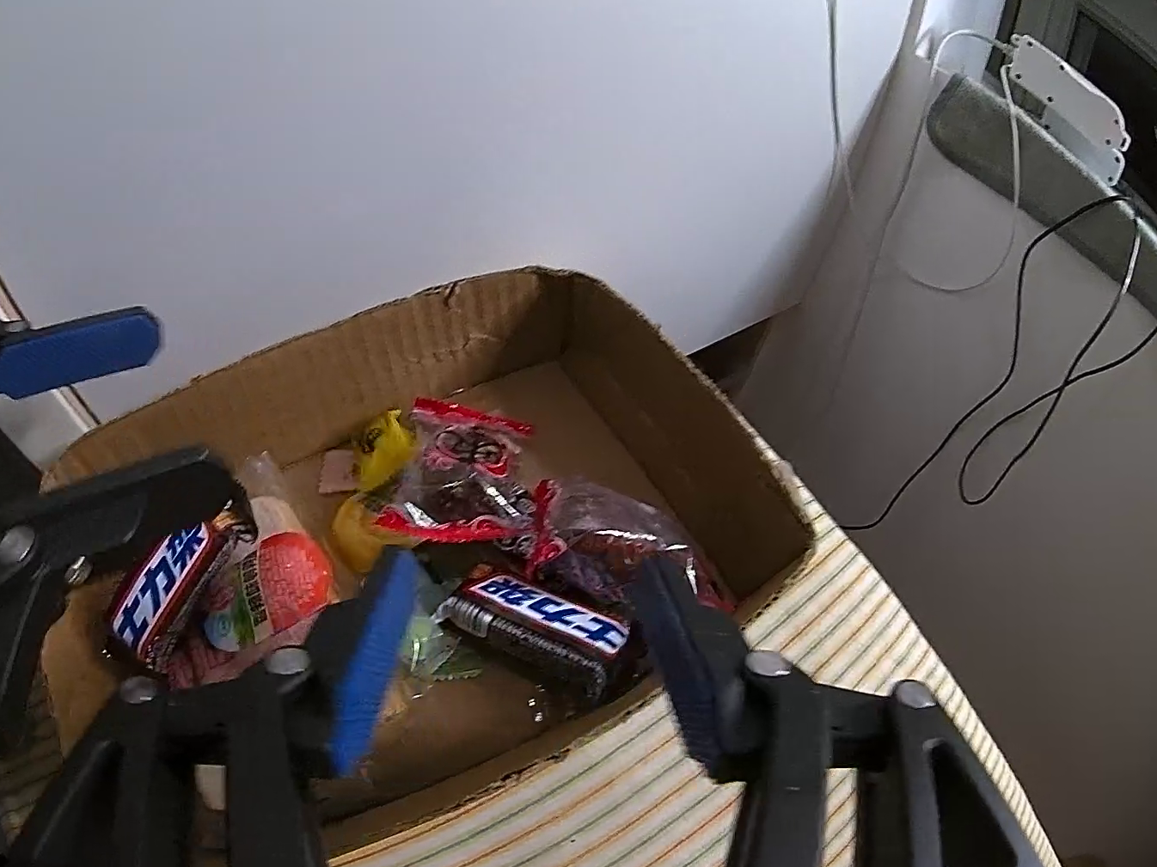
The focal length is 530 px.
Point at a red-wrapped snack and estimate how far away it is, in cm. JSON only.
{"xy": [592, 536], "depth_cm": 16.7}
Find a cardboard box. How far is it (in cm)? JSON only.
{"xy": [540, 346], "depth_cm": 26.4}
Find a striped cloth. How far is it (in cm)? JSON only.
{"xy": [596, 835], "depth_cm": 14.7}
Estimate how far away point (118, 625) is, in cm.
12.5
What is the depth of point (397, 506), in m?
0.179
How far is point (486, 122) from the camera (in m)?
0.210
